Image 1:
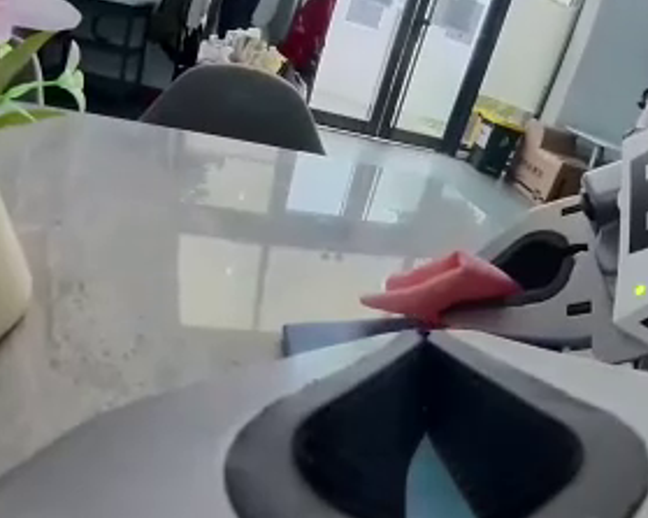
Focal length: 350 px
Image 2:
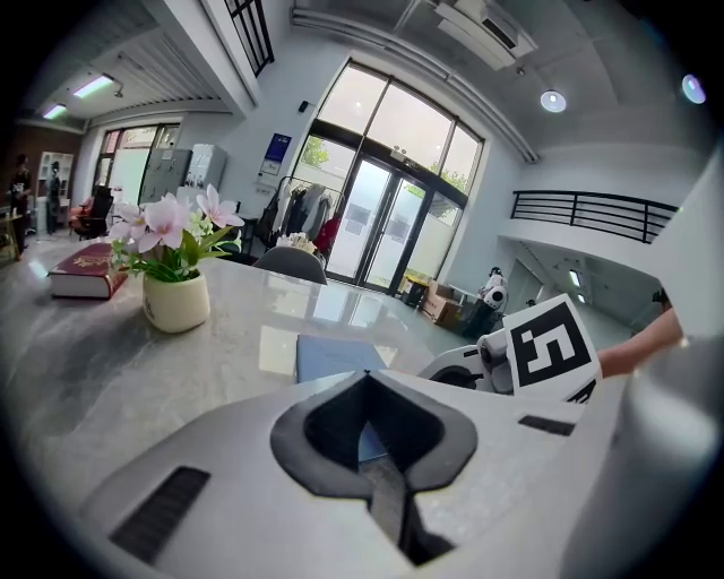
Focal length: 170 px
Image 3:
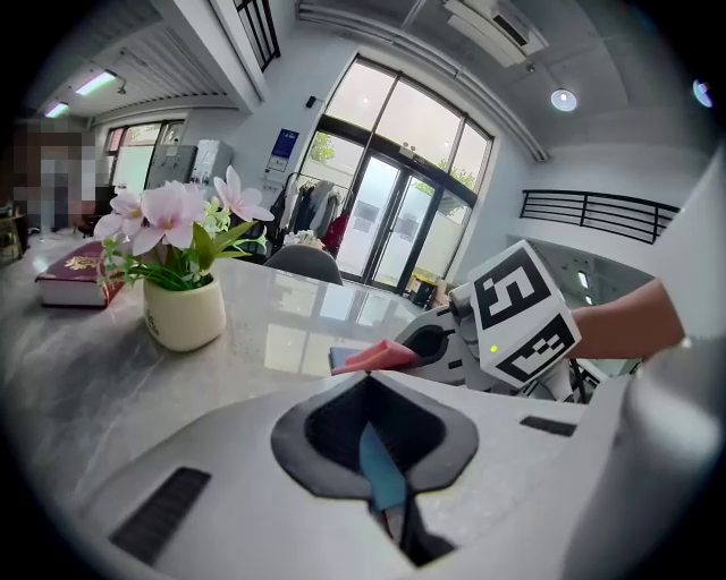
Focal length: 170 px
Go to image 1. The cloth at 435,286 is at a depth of 0.20 m.
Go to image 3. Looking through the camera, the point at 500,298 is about 0.10 m away.
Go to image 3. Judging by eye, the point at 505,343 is 0.08 m from the camera.
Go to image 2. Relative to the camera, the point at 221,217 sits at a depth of 0.17 m.
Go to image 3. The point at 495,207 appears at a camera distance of 3.11 m.
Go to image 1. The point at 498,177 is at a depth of 3.18 m.
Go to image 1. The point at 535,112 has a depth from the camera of 3.05 m.
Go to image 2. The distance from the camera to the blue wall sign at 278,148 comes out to 2.12 m.
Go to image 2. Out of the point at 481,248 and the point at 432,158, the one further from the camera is the point at 481,248.
